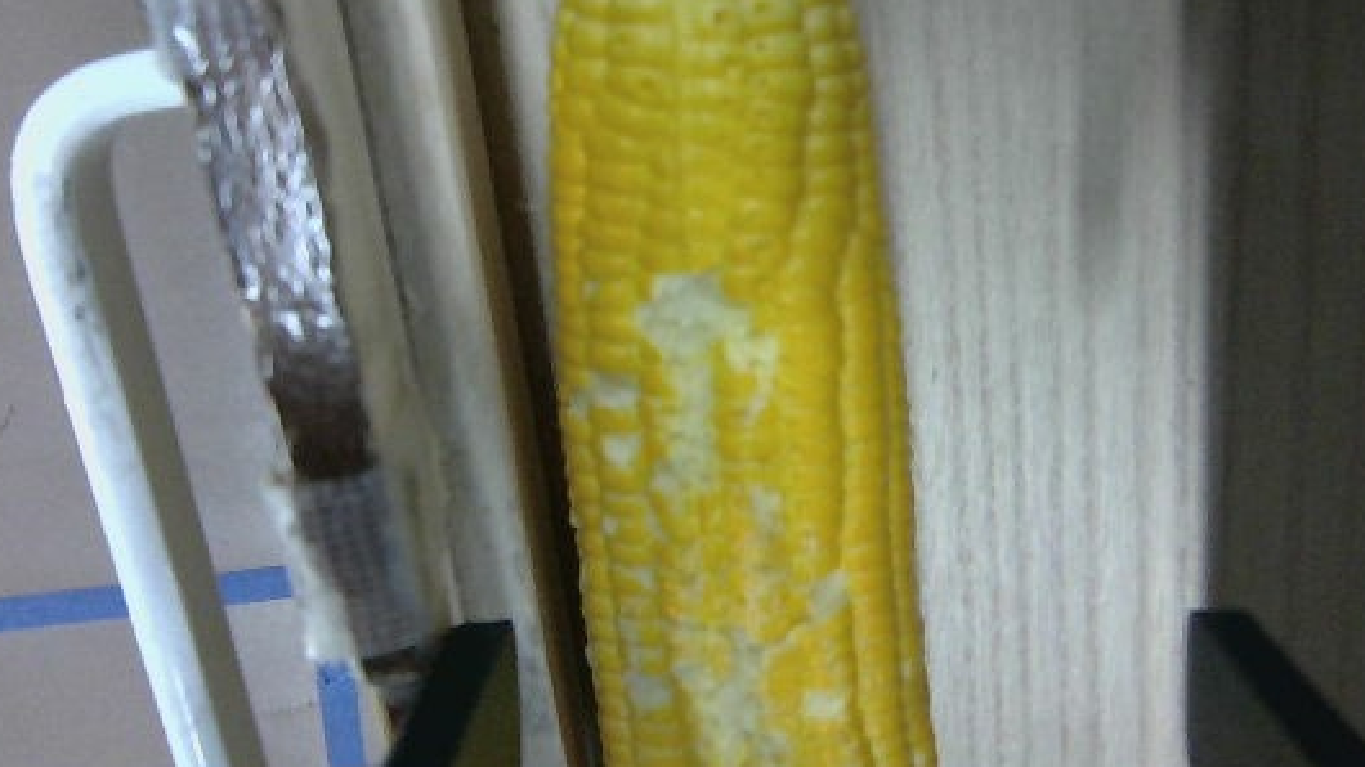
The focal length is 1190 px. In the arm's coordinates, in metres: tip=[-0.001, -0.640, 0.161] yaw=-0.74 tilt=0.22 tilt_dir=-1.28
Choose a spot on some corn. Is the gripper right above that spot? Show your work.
Corn: at (735, 436)
Where the gripper would land: (844, 651)
Offset right in the picture ≈ -0.015 m
Offset up in the picture ≈ 0.035 m
Picture right, in the arm's axes = (cos(yaw), sin(yaw)) = (cos(-0.74), sin(-0.74)) = (0.738, -0.674)
Picture up, in the arm's axes = (-sin(yaw), cos(yaw)) = (0.674, 0.738)
Move = offset right * picture right + offset up * picture up = -0.015 * (0.738, -0.674) + 0.035 * (0.674, 0.738) = (0.013, 0.036) m
Goal = tip + move = (-0.001, -0.640) + (0.013, 0.036) = (0.012, -0.604) m
Length of the move = sqrt(0.013^2 + 0.036^2) = 0.038 m
Lined up (within 0.02 m)? 0.038 >= 0.02, so no
